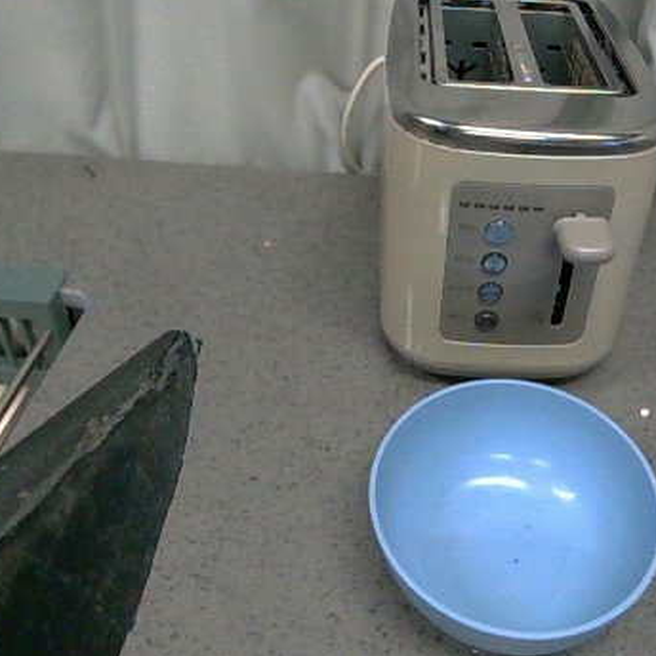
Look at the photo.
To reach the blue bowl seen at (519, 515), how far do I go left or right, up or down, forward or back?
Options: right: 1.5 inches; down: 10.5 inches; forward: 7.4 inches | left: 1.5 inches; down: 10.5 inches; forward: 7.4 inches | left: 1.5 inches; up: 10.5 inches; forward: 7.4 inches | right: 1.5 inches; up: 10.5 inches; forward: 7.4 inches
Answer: right: 1.5 inches; down: 10.5 inches; forward: 7.4 inches
